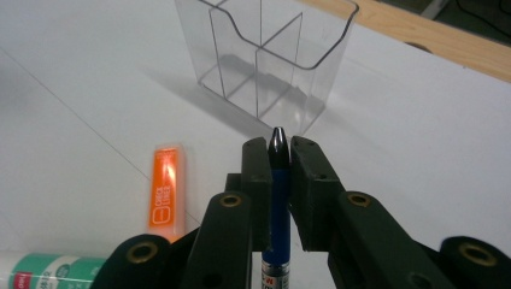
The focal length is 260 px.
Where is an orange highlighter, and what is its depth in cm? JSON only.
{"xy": [165, 223], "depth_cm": 18.2}
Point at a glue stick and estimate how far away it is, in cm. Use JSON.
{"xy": [30, 270], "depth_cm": 16.1}
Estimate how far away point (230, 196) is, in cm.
7.1
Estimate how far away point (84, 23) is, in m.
0.338
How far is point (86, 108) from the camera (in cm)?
26.2
